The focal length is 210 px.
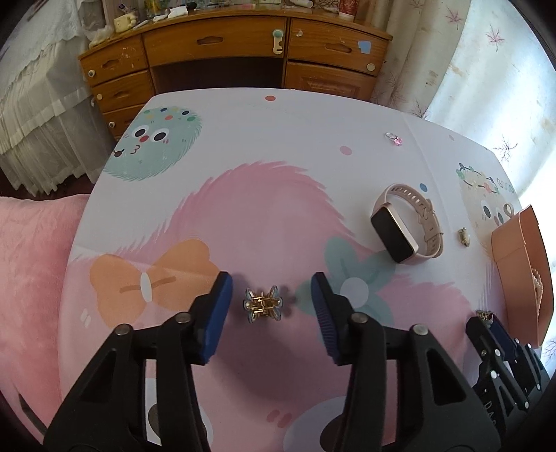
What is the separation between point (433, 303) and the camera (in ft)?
0.400

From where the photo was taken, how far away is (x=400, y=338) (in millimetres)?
65

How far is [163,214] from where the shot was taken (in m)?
0.149

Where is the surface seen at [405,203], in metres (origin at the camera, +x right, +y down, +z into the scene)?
(0.120, -0.012, 0.164)

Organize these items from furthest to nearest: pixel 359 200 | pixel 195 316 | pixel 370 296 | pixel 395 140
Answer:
1. pixel 395 140
2. pixel 359 200
3. pixel 370 296
4. pixel 195 316

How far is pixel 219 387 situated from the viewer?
0.095 m

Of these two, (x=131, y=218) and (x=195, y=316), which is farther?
(x=131, y=218)

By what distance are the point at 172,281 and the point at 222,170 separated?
96 mm

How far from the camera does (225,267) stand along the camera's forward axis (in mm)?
133

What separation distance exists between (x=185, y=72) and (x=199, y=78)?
0.202 ft

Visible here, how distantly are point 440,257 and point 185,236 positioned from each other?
20.9cm

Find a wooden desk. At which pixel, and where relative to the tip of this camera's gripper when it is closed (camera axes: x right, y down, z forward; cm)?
[222, 45], offset (-16.3, -59.9, 38.6)

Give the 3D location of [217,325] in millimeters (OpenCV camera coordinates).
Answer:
(-24, 47, 83)

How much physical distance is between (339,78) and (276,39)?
0.264m

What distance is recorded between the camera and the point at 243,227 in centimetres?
14.7

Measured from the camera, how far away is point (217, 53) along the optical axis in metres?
0.542

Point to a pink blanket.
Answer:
(31, 264)

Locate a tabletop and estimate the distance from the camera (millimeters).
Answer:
(278, 216), 153 millimeters

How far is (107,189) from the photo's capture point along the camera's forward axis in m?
0.158

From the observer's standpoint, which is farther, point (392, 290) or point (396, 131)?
point (396, 131)
